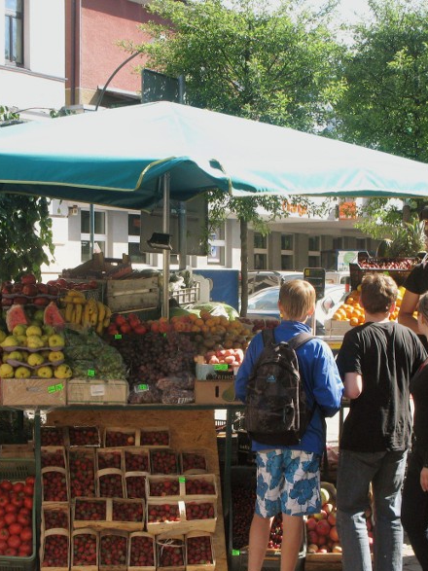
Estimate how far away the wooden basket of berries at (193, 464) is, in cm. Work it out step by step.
Edge pixels: (180, 463), (206, 463)
Actual size ~ 18.3 cm
Size in pixels = 206 - 180 = 26 px
Focal length ~ 830 px
Distance from the camera = focal length * actual size / size in pixels = 830 * 18.3 / 26 = 584.2 cm
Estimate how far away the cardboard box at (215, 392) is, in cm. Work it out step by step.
Edge pixels: (194, 392), (235, 392)
Actual size ~ 26.3 cm
Size in pixels = 235 - 194 = 41 px
Distance from the camera = focal length * actual size / size in pixels = 830 * 26.3 / 41 = 532.4 cm
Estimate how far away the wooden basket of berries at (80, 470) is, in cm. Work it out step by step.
Edge pixels: (81, 447), (82, 496)
Actual size ~ 33.3 cm
Size in pixels = sqrt((82 - 81)**2 + (496 - 447)**2) = 49 px
Distance from the camera = focal length * actual size / size in pixels = 830 * 33.3 / 49 = 564.1 cm
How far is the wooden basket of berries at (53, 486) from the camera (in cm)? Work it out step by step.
Edge pixels: (54, 467), (54, 502)
Actual size ~ 23.8 cm
Size in pixels = 502 - 467 = 35 px
Distance from the camera = focal length * actual size / size in pixels = 830 * 23.8 / 35 = 564.4 cm
